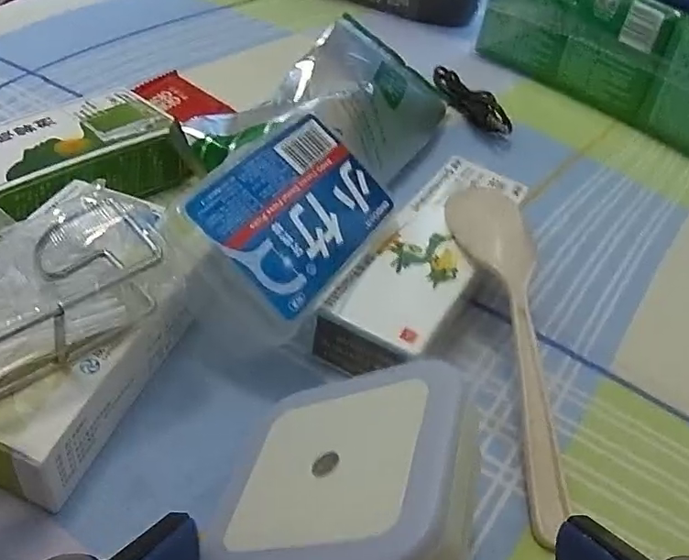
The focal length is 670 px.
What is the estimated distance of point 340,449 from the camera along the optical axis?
0.526 feet

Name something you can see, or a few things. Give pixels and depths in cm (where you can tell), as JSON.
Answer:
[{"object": "white spoon", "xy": [517, 314], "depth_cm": 23.4}, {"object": "white square night light", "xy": [338, 470], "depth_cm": 15.4}, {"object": "blue-labelled clear box", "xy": [288, 223]}]

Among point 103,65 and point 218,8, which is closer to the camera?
point 103,65

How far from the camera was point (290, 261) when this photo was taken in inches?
8.41

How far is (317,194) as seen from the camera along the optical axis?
0.23 meters

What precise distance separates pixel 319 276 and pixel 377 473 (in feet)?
0.28

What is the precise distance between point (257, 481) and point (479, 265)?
124 mm

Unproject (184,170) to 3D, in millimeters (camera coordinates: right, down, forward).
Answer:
(-75, -52, 316)

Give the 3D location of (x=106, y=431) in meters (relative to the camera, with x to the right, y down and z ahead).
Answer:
(-0.072, 0.044, 0.194)

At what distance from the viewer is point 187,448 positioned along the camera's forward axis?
0.20 m

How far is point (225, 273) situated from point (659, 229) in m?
0.26

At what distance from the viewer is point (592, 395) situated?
0.25m

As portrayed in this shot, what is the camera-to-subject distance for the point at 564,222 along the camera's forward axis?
337mm

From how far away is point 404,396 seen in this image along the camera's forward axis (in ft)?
0.54

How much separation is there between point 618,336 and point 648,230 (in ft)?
0.34

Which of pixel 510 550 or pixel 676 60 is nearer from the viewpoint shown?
pixel 510 550

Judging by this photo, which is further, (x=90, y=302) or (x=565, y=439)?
(x=565, y=439)

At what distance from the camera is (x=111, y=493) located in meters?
0.18
